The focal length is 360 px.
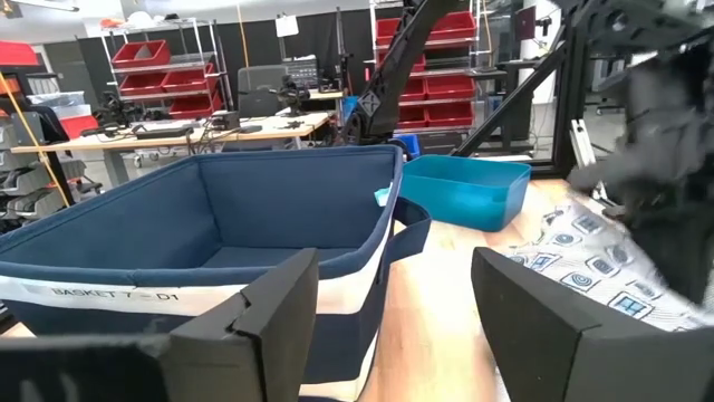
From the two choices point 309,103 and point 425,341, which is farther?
point 309,103

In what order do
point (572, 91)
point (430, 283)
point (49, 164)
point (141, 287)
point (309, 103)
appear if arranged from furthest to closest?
point (309, 103), point (49, 164), point (572, 91), point (430, 283), point (141, 287)

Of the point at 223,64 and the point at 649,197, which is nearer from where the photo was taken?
the point at 649,197

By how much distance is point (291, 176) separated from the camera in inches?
16.81

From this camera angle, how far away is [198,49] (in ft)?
12.746

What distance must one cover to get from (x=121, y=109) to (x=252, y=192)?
7.989 ft

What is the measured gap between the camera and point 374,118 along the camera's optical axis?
62.1cm

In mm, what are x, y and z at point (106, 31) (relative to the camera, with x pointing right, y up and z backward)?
(-2623, 1784, -3696)

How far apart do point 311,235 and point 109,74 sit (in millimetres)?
4389

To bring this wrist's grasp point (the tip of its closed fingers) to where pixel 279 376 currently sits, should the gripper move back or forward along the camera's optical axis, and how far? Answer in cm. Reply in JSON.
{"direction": "back", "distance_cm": 3.7}

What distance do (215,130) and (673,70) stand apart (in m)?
1.988

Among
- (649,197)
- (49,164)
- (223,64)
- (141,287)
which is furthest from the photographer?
(223,64)

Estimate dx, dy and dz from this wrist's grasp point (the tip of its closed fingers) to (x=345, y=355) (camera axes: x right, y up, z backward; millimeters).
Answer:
(-19, -73, -111)

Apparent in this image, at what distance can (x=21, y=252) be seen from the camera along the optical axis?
24.8 cm

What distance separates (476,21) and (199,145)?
9.625ft

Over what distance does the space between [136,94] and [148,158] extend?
0.640 meters

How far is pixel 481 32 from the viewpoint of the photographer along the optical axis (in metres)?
3.543

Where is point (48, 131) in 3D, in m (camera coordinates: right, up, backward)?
(-1.721, 0.404, -1.974)

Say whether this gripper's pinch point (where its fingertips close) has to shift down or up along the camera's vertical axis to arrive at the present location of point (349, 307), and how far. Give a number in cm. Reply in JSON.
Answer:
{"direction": "down", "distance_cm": 4.0}

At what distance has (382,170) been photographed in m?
0.407

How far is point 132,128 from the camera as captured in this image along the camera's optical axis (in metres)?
2.188

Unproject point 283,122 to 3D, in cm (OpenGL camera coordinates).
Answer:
(-44.2, 47.6, -209.9)

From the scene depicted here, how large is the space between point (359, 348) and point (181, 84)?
13.339 ft

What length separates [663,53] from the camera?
0.935 feet

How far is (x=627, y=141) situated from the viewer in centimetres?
26.6

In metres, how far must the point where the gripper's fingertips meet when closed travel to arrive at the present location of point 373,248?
0.092

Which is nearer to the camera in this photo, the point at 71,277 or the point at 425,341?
the point at 71,277
